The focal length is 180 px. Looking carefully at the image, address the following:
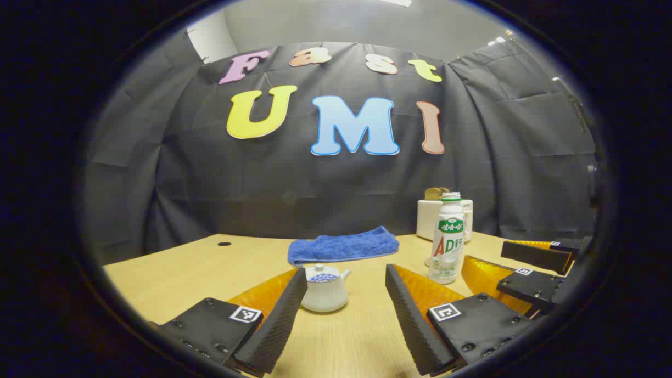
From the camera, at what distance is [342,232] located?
2.176 ft

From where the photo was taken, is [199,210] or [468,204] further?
[199,210]

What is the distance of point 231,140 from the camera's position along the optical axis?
2.087 feet

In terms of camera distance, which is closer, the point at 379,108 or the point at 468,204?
the point at 468,204

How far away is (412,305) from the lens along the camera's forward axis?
0.071 meters

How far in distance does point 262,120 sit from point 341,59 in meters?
0.591

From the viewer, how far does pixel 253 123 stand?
0.642 m

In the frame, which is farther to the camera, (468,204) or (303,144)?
(303,144)

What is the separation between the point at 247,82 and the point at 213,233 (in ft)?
2.883

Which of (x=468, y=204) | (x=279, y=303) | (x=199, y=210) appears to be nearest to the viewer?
(x=279, y=303)

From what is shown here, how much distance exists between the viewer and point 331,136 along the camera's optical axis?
673 millimetres

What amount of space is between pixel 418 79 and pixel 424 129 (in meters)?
0.400

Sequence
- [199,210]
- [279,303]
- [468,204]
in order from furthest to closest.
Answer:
[199,210]
[468,204]
[279,303]

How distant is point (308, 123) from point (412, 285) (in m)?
0.713

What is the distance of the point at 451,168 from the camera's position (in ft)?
2.294

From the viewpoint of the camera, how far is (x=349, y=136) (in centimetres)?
67.5

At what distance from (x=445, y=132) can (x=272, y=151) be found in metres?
0.825

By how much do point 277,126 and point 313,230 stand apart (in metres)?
0.505

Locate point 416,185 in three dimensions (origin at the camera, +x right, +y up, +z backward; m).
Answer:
(0.340, 0.019, -0.681)

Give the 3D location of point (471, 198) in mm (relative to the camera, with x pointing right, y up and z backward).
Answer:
(690, -55, -692)

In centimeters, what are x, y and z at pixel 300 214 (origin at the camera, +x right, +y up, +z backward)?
(-14.0, -11.1, -66.0)

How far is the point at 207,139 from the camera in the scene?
612 mm

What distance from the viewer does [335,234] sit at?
2.174 ft
